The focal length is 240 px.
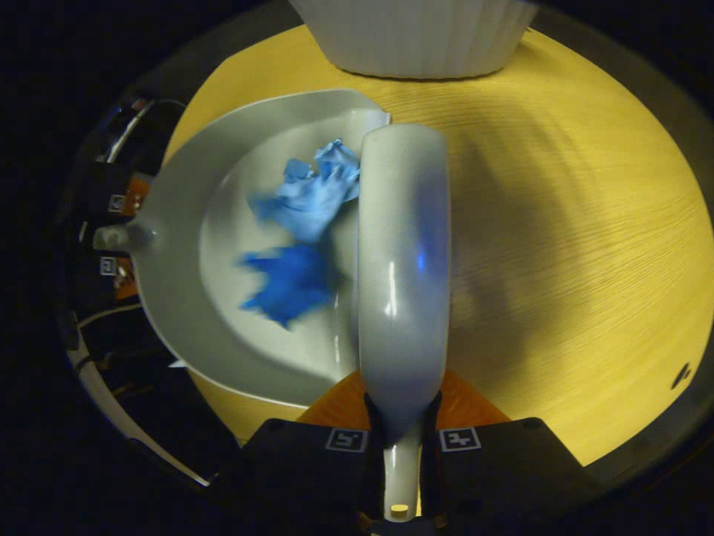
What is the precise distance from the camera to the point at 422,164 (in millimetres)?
83

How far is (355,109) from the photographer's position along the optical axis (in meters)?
0.140

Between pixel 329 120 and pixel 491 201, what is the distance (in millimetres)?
136

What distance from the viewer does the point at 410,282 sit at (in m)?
0.081

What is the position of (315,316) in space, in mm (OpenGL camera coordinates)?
(-28, -36, -154)

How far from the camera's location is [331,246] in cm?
14.7

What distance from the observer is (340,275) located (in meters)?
0.147

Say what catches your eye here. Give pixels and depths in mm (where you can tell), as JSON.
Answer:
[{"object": "dustpan", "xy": [219, 223], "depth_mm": 169}, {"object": "blue wads", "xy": [301, 238]}, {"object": "broom", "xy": [401, 268], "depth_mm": 82}]

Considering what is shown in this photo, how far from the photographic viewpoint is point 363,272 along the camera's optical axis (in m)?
0.090

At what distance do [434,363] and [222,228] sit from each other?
18.1cm

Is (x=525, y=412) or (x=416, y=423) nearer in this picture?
(x=416, y=423)

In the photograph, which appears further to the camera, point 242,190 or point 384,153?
point 242,190

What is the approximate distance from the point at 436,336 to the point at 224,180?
0.204 meters

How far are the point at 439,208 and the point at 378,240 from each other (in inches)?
1.08

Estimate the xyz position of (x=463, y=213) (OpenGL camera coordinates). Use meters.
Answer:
(0.068, 0.041, -0.140)

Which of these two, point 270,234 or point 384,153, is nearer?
point 384,153

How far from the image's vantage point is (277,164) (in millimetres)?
157

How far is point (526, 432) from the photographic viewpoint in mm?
45
